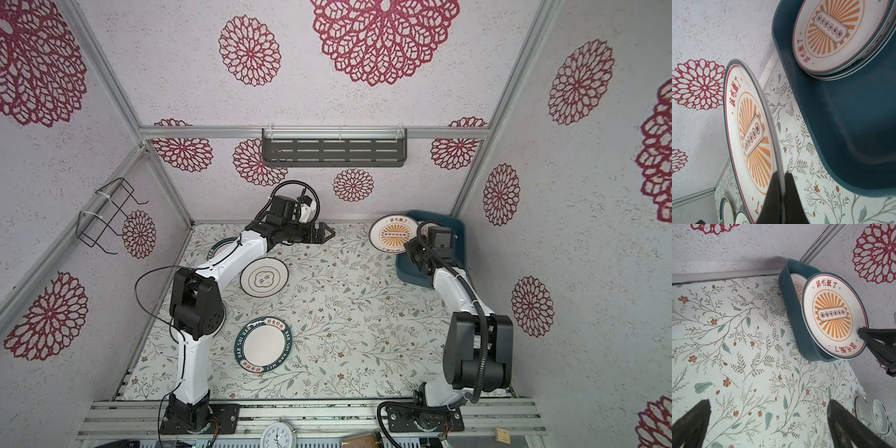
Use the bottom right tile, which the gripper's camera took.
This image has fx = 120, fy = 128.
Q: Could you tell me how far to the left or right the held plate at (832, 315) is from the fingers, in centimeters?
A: 14.3 cm right.
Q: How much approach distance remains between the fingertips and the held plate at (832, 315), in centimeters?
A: 19.8 cm.
